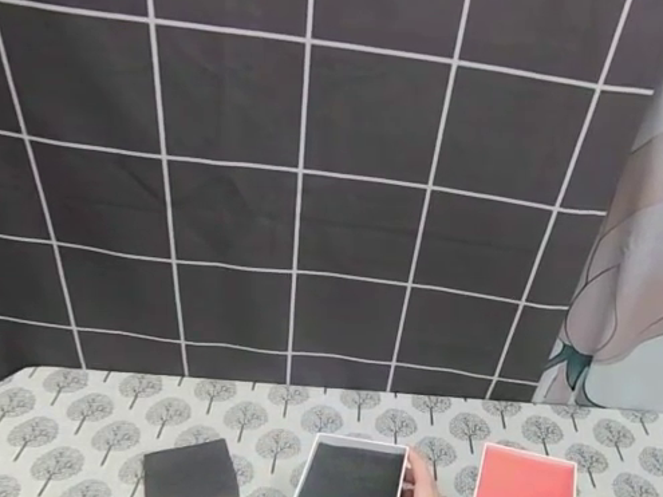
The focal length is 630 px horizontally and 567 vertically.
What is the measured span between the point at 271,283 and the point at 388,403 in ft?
0.71

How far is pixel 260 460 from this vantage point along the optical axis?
0.66 m

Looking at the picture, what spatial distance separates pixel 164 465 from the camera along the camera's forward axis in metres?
0.65

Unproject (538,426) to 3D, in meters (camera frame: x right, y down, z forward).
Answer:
(0.247, 0.235, 0.709)

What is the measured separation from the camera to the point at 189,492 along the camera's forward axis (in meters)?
0.62

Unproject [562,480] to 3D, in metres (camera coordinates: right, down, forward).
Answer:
(0.215, 0.239, 0.543)

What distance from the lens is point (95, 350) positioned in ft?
2.50

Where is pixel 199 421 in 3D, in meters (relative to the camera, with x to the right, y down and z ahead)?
(-0.149, 0.218, 0.709)

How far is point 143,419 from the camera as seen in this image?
0.71 meters

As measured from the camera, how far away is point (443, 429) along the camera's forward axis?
2.313 ft

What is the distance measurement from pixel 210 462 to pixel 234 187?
0.32m

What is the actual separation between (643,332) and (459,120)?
0.34 m

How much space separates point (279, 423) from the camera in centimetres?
70.8

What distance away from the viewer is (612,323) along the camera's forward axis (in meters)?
0.67

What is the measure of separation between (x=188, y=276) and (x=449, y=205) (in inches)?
11.46

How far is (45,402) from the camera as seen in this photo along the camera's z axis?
724mm
